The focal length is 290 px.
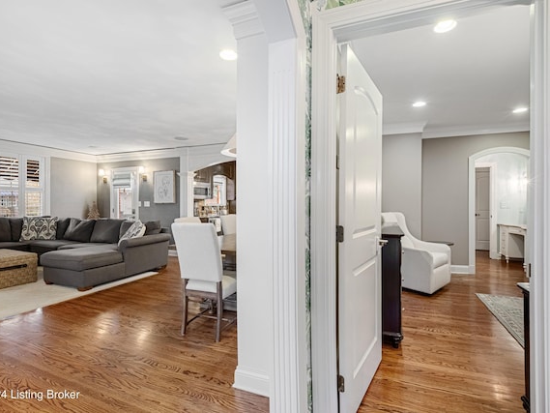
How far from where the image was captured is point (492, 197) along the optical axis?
6.59 metres

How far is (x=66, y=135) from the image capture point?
589 centimetres

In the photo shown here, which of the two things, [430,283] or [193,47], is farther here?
[430,283]

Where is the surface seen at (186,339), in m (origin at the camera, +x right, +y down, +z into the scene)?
(-0.78, 1.18, 2.60)

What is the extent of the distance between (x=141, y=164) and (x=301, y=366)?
25.2ft

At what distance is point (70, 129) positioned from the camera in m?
5.38

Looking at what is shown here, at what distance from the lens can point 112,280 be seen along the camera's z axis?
437 cm

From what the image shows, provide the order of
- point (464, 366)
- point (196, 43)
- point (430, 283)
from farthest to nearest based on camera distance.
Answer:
point (430, 283), point (196, 43), point (464, 366)

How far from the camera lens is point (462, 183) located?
4.98 m

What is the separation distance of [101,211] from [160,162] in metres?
2.43

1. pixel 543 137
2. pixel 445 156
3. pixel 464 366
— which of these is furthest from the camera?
pixel 445 156

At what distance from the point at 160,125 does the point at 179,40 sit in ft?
9.76

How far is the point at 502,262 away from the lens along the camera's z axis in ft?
18.9

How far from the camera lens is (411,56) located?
2.60 m

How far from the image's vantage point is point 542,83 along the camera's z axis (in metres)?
1.09

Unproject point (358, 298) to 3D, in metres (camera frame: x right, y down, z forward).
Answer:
(0.48, 0.52, 1.65)

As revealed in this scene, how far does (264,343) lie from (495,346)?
6.50ft

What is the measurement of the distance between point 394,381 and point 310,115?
1810 millimetres

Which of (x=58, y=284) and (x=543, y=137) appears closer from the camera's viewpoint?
(x=543, y=137)

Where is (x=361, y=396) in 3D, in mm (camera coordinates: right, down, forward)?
(511, 1120, 1710)

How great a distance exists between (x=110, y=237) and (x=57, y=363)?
3563 mm

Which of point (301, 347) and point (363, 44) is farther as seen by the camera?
point (363, 44)

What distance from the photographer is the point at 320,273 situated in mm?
1369
